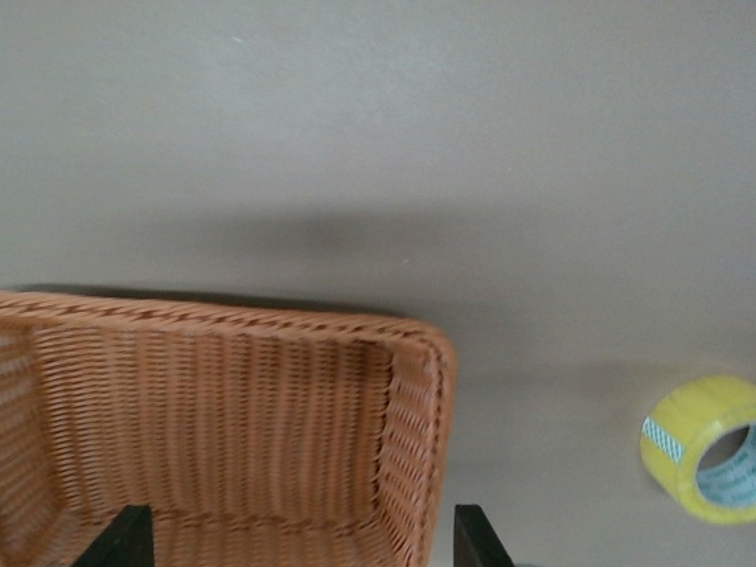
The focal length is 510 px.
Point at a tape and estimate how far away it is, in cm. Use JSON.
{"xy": [703, 450], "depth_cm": 38.6}
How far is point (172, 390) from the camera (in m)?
0.40
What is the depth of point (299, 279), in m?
0.38
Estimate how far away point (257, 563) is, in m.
0.42
